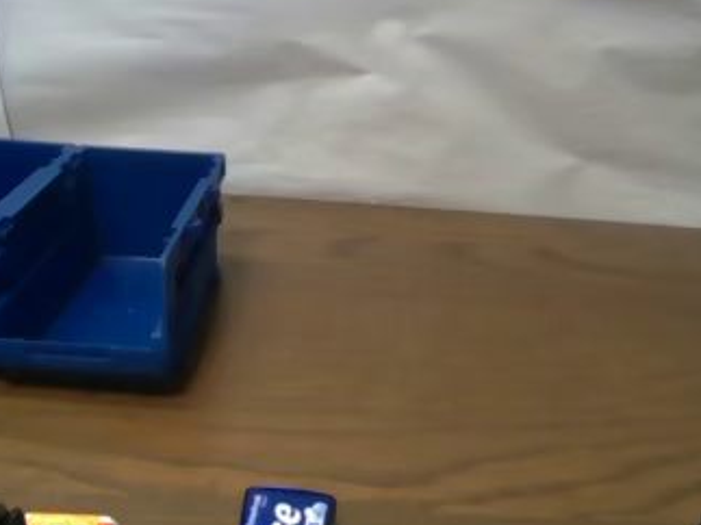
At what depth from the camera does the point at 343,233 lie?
0.569 metres

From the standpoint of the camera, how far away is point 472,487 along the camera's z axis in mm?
331

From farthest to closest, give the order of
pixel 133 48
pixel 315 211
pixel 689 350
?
pixel 315 211, pixel 133 48, pixel 689 350

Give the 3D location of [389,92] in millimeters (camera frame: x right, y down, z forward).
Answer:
(31, -134, 566)

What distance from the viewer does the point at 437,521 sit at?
1.020 feet

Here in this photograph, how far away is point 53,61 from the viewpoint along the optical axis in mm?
557

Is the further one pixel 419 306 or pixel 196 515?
pixel 419 306

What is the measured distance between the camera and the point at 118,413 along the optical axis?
0.362 metres

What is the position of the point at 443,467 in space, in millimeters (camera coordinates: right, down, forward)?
(46, 100, 342)

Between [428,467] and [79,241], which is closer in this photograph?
[428,467]

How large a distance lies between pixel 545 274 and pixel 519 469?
22.0 centimetres

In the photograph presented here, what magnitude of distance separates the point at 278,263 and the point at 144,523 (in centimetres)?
24.7

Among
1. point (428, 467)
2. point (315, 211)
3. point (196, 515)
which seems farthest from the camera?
point (315, 211)

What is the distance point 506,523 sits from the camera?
312 mm

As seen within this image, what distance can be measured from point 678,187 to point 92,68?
0.494 metres

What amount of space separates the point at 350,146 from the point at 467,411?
27.9cm

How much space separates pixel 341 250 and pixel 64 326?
208 mm

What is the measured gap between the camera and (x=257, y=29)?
1.776 feet

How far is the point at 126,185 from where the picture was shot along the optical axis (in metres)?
0.479

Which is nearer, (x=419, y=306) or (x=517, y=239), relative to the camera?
(x=419, y=306)

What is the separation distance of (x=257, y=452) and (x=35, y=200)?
18.6 centimetres

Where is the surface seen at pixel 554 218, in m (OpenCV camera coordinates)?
(0.181, -0.039, 0.627)

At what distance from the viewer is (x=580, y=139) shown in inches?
23.29
